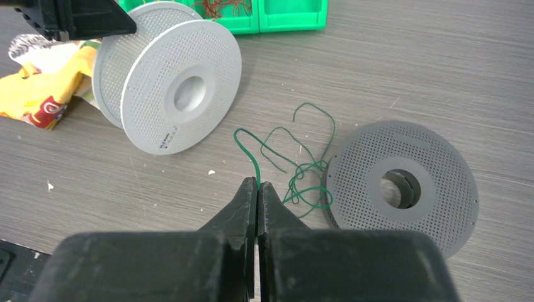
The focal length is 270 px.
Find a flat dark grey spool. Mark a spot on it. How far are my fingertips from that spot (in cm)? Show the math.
Where the fingertips would meet: at (258, 187), depth ≈ 14.9 cm
Flat dark grey spool: at (434, 170), depth ≈ 37.0 cm
Ahead = object depth - fingertip depth = 37.0 - 14.9 = 22.1 cm
Right of the fingertips ≈ 23.7 cm
Down from the fingertips ≈ 0.4 cm
Distance = √(ahead² + right² + down²) = √(22.1² + 23.7² + 0.4²) = 32.4 cm
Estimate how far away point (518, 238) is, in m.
0.40
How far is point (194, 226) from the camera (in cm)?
43.1
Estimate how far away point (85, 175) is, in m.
0.47
